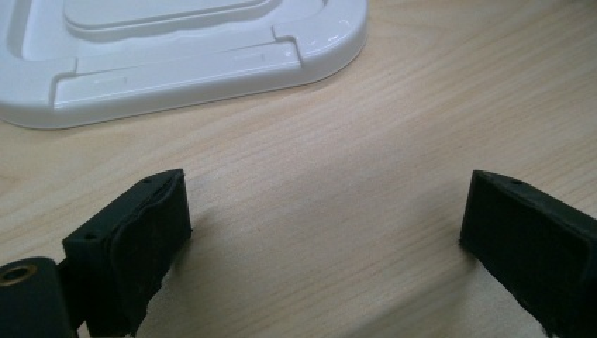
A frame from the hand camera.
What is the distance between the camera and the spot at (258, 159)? about 11.3cm
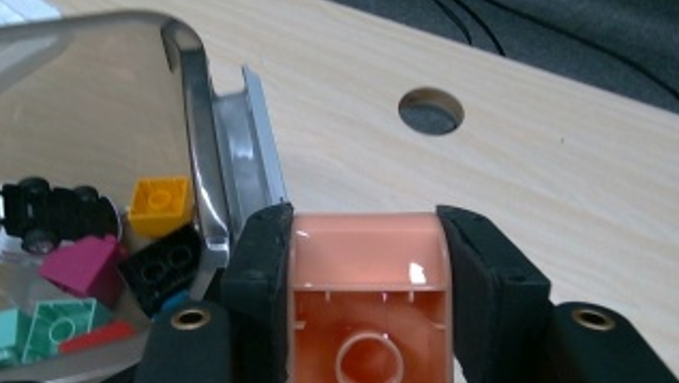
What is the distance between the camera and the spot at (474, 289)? about 7.8cm
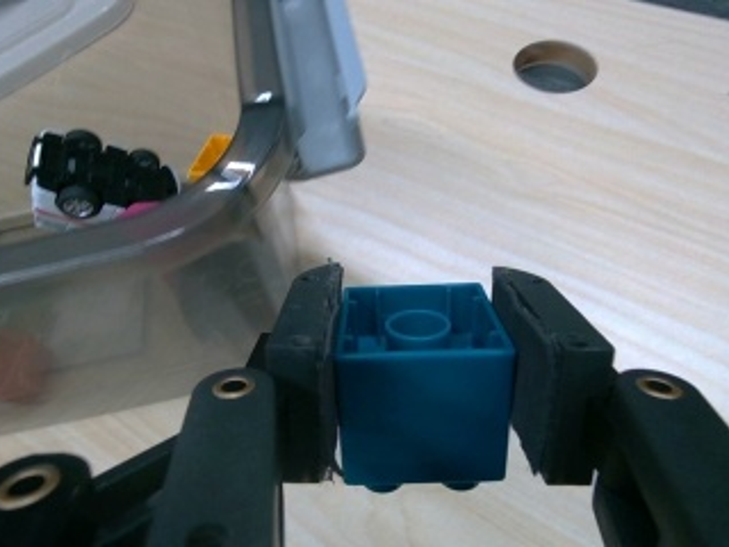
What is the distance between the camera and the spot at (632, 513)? about 6.4cm
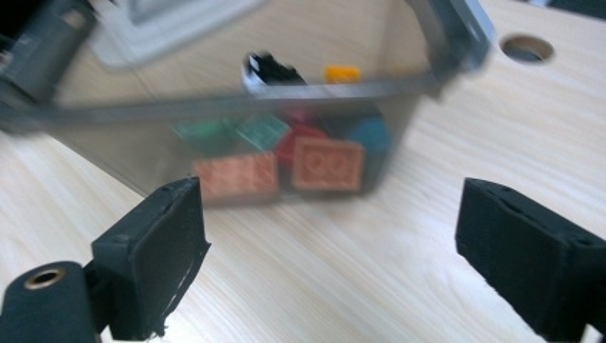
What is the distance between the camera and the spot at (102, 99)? about 23.1cm
